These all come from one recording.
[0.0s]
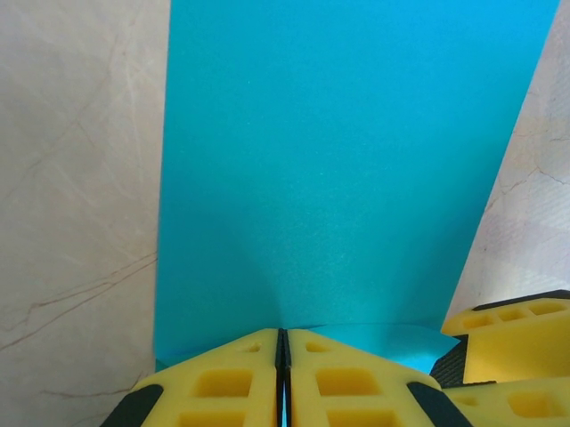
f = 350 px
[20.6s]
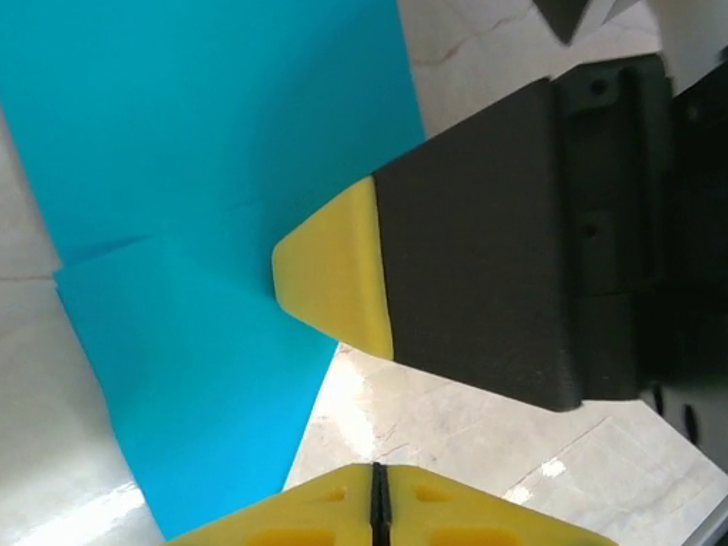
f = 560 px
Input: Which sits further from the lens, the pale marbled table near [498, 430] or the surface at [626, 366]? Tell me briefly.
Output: the pale marbled table near [498, 430]
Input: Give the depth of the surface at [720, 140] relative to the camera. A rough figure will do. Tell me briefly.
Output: The surface at [720, 140] sits about 4 inches away.
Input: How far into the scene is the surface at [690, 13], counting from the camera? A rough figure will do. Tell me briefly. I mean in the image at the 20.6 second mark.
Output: Depth: 5 inches.
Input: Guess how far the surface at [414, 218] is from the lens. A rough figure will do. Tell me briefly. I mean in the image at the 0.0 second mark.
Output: Somewhere near 5 inches.
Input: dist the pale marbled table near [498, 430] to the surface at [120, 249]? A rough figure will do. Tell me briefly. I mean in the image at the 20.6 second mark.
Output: About 5 inches, straight-line.
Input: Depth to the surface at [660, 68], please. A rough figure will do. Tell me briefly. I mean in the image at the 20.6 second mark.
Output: About 4 inches from the camera.
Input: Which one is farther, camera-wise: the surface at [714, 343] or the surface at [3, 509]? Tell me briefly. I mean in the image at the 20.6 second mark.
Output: The surface at [3, 509] sits farther back.
